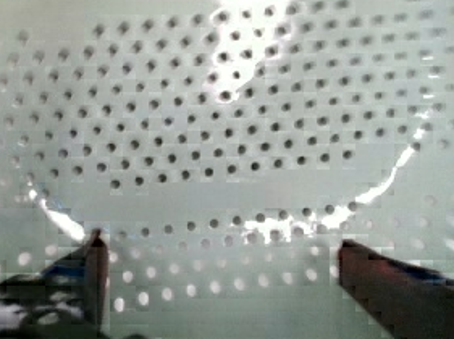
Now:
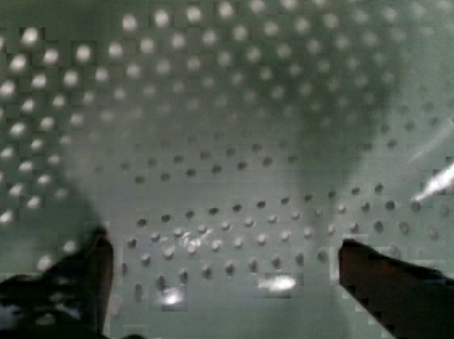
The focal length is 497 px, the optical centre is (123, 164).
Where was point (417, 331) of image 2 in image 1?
on the gripper
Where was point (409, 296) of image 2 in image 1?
on the gripper
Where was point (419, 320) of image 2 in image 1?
on the gripper
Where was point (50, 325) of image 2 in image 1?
on the gripper
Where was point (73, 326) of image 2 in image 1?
on the gripper
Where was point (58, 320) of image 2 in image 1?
on the gripper
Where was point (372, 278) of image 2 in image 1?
on the gripper
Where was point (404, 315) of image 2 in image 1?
on the gripper
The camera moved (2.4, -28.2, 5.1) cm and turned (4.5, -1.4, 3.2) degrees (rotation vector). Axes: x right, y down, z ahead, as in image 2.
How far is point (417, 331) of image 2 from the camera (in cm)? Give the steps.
Same point in image 1: it moves with the camera, so can't triangulate
Depth by eye ≈ 12.8 cm
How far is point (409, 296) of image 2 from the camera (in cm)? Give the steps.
Same point in image 1: it moves with the camera, so can't triangulate
Depth by eye ≈ 13.2 cm
